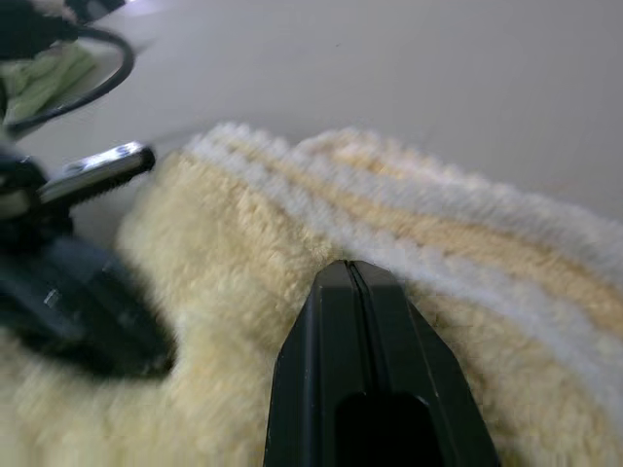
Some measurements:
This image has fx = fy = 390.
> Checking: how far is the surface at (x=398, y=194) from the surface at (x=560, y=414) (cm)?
It comes to 5.9 cm.
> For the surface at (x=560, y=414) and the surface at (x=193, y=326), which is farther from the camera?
I'd go with the surface at (x=193, y=326).
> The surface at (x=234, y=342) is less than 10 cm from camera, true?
Yes
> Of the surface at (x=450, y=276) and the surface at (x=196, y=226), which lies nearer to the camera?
Going with the surface at (x=450, y=276).
